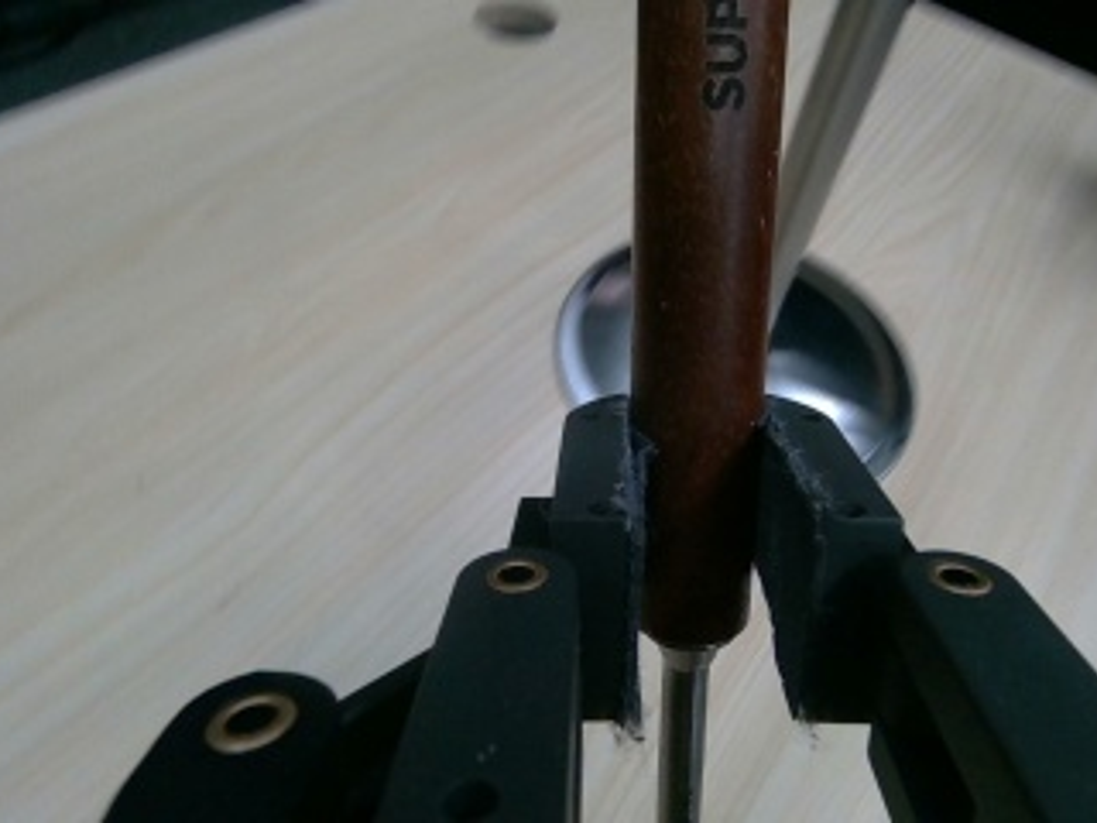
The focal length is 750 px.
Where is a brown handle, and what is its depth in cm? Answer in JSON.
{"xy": [711, 42], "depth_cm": 8.3}
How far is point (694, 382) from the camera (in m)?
0.092
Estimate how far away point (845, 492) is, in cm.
7.9
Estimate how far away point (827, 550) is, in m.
0.075
